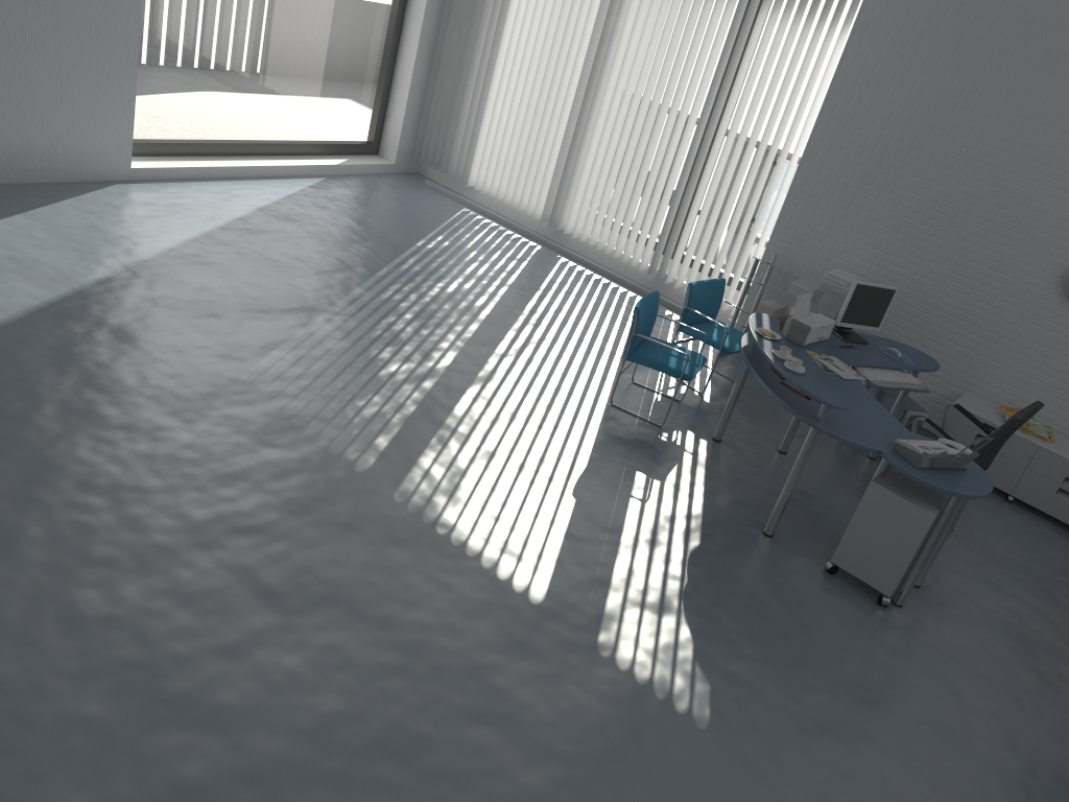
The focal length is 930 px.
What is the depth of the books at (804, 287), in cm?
733.7
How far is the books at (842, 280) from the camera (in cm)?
714.9
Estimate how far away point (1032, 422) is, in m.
6.563
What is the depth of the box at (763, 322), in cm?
757.2
